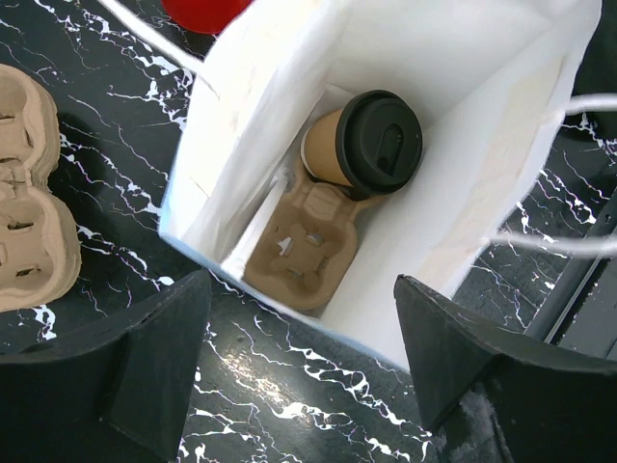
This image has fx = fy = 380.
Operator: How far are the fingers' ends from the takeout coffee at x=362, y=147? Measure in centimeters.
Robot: Approximately 18.1 cm.
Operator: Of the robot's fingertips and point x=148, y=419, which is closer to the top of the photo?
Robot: The robot's fingertips.
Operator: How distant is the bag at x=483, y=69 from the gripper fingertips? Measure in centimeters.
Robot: Approximately 20.6 cm.
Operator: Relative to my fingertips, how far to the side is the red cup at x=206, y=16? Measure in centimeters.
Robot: Left by 10.9 cm.
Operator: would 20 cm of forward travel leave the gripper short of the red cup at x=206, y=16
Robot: Yes.
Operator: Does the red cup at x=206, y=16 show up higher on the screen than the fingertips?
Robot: Yes.
